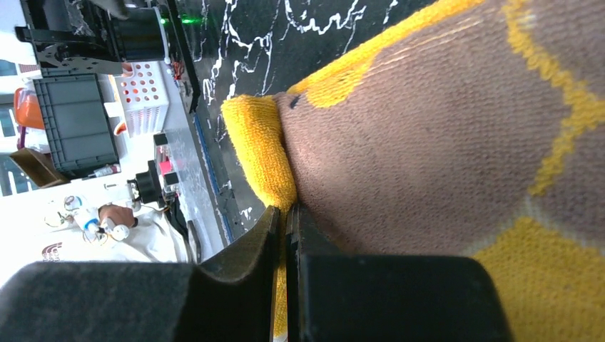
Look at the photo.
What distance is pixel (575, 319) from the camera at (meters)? 0.069
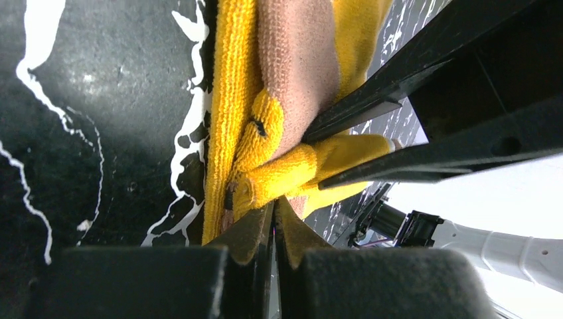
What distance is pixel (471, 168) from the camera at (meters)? 0.140
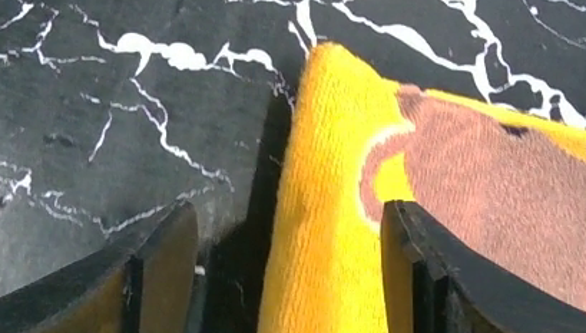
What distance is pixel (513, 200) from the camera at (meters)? 0.222
